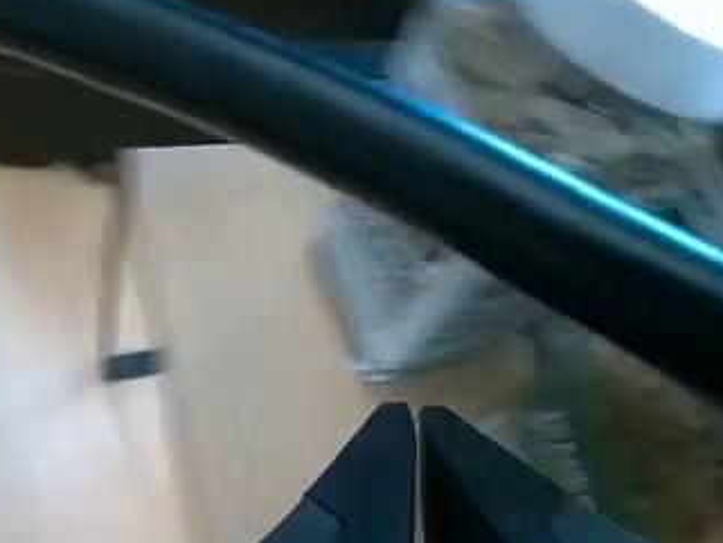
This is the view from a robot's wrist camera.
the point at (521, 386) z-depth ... 6.9 inches.
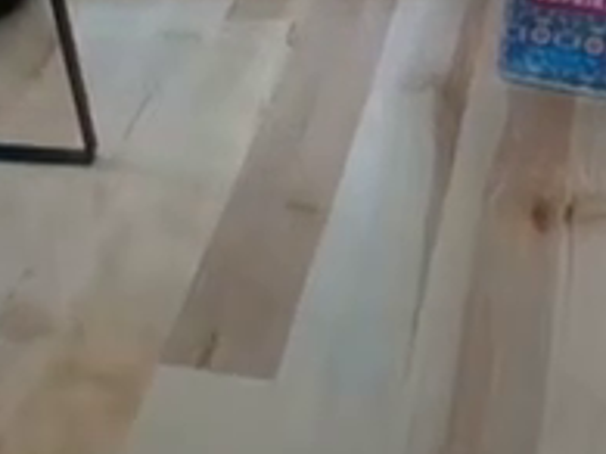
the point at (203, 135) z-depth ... 19.4 inches.
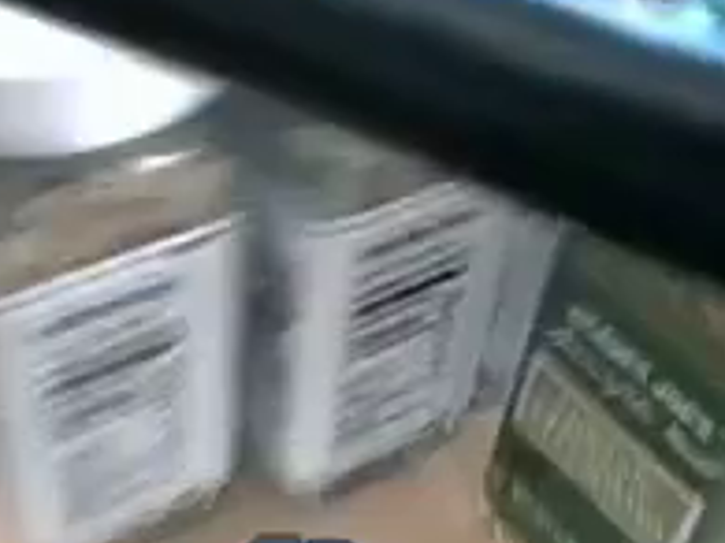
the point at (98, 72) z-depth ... 5.5 inches.
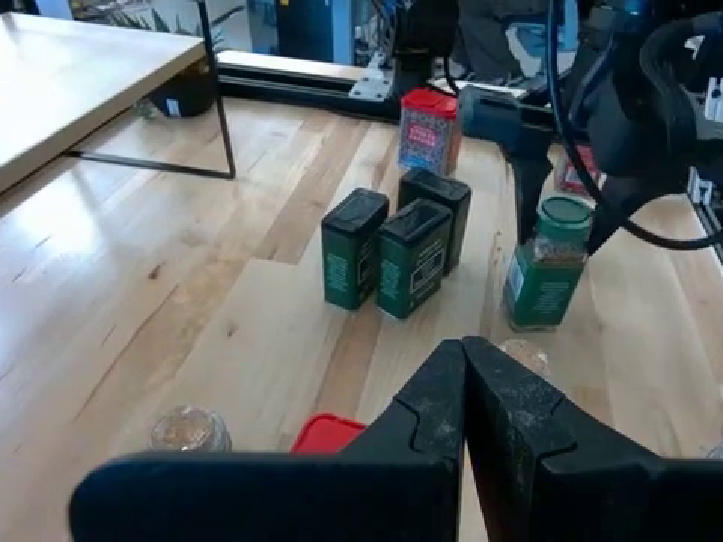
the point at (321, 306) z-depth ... 16.2 inches.
